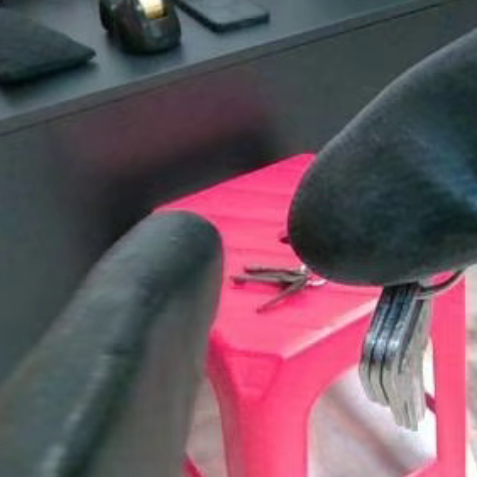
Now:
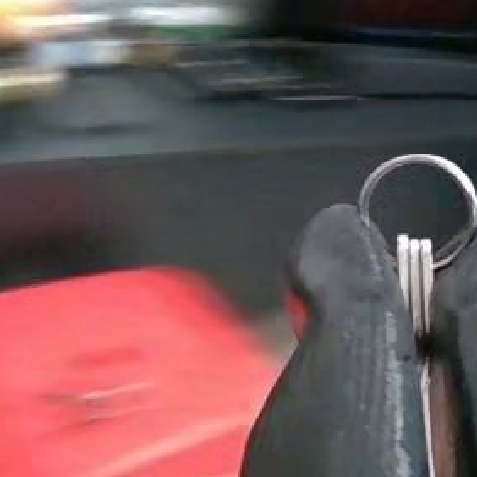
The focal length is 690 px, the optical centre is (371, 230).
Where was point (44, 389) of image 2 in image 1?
[250, 272]
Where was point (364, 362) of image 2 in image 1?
on the gripper
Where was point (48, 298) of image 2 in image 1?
[237, 192]
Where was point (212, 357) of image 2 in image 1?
hidden
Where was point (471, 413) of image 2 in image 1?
on the gripper
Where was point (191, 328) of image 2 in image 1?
hidden
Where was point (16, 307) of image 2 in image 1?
[211, 204]
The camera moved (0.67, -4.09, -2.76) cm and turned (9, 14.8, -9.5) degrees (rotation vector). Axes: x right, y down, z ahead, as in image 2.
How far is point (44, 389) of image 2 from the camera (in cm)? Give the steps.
In image 1: (250, 272)
Lens distortion: too large to triangulate
Estimated depth ≈ 61.4 cm
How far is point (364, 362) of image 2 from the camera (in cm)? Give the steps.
In image 1: it moves with the camera, so can't triangulate
Estimated depth ≈ 6.6 cm
